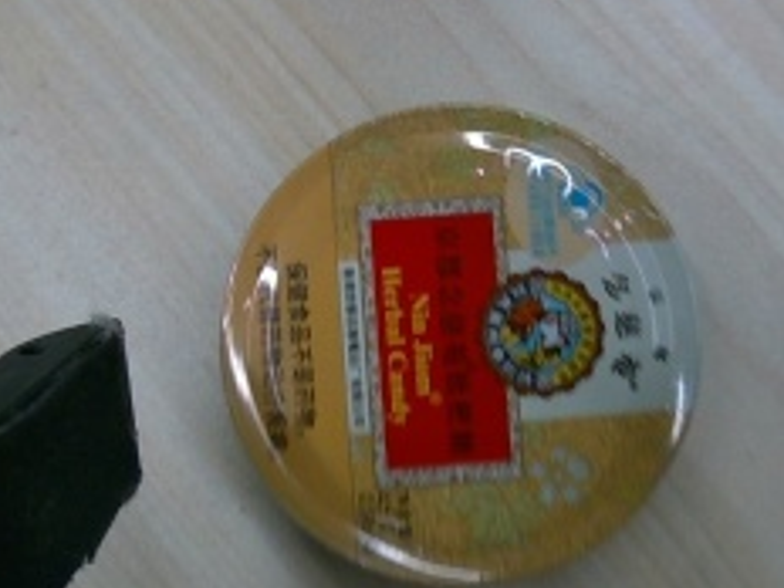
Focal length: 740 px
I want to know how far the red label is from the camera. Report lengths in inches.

4.2

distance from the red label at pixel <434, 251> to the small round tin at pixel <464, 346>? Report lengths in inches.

0.6

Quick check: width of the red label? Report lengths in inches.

0.6

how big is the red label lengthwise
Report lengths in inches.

1.4

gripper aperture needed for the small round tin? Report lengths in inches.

2.7

